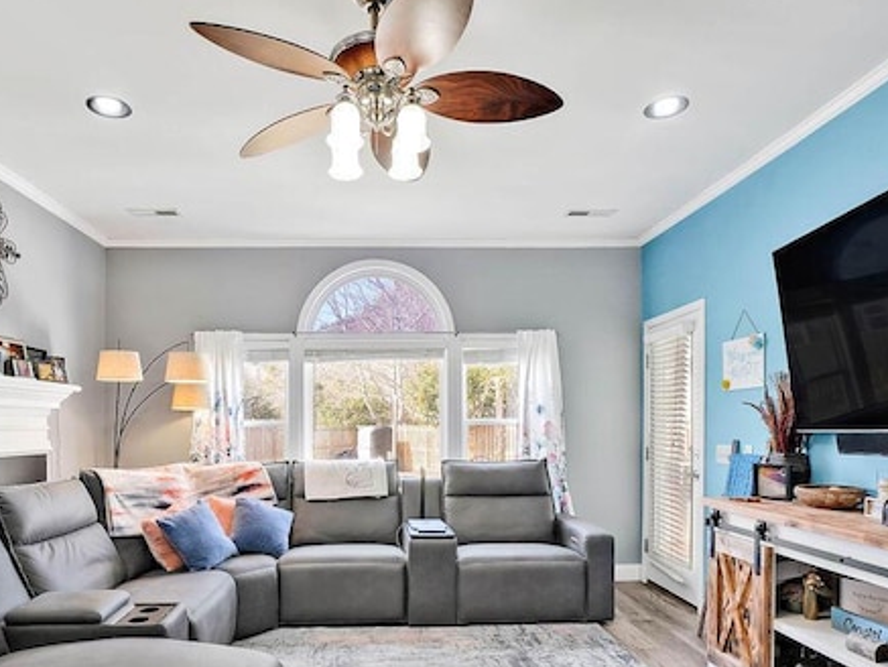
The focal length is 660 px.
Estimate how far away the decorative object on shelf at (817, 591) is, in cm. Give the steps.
Edge pixels: (817, 570), (817, 619)
Real size ≈ 19.7 cm
Size in pixels = 619 − 570 = 49 px
Distance from the camera = focal length × real size / size in pixels = 660 × 19.7 / 49 = 265.3 cm
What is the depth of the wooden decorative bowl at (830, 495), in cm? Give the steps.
Edge pixels: (793, 493), (865, 498)
Real size ≈ 28.0 cm
Size in pixels = √((865 − 793)² + (498 − 493)²) = 72 px
Distance from the camera = focal length × real size / size in pixels = 660 × 28.0 / 72 = 256.7 cm
